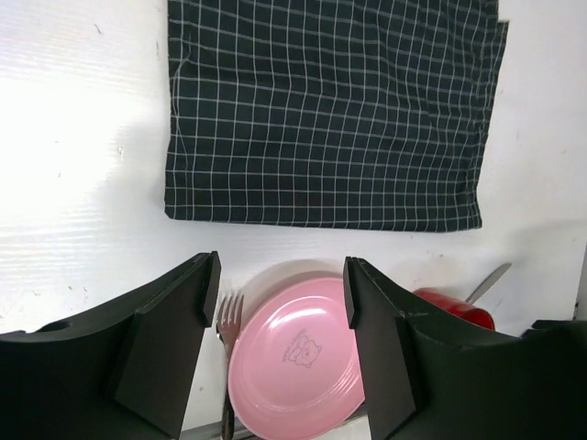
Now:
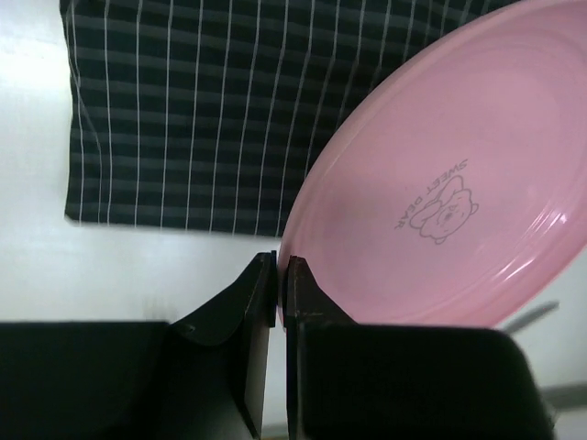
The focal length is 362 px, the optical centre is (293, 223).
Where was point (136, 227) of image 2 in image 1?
[212, 223]
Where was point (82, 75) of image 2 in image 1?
[179, 115]
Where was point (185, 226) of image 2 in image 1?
[245, 221]
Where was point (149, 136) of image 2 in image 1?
[220, 154]
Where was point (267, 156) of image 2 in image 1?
[296, 164]
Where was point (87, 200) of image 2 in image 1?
[179, 203]
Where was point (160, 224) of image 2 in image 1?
[228, 220]
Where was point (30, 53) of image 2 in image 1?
[144, 103]
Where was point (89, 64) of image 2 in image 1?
[184, 107]
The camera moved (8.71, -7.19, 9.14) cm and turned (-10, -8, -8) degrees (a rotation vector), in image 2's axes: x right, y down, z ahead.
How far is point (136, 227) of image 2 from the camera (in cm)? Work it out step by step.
Match in image 1: (212, 223)
Lens distortion: small
Without the rotation = (212, 223) rotated by (10, 8, 8) degrees = (268, 152)
Disparity in x = 268 - 136 = 132 px
Pixels from centre = 268 - 293 = -25 px
Depth = (focal length * move right - pixels from centre * move ahead) / disparity = (362 * 8.71 - (-25) * 9.14) / 132 = (3153.02 - (-228.5)) / 132 = 3381.52 / 132 = 25.6 cm
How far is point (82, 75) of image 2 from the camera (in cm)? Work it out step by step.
Match in image 1: (179, 115)
Lens distortion: small
Without the rotation = (179, 115) rotated by (10, 8, 8) degrees = (247, 34)
Disparity in x = 247 - 82 = 165 px
Pixels from centre = 247 - 293 = -46 px
Depth = (focal length * move right - pixels from centre * move ahead) / disparity = (362 * 8.71 - (-46) * 9.14) / 165 = (3153.02 - (-420.44)) / 165 = 3573.46 / 165 = 21.7 cm
